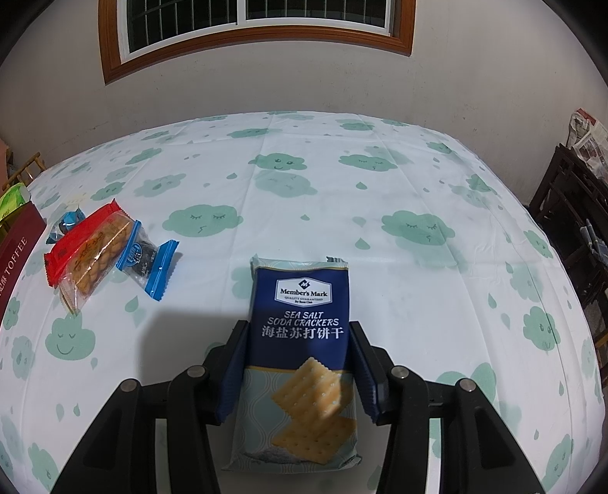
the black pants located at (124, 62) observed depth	Black pants not found.
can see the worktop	Yes.
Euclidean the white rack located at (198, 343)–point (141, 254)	White rack not found.
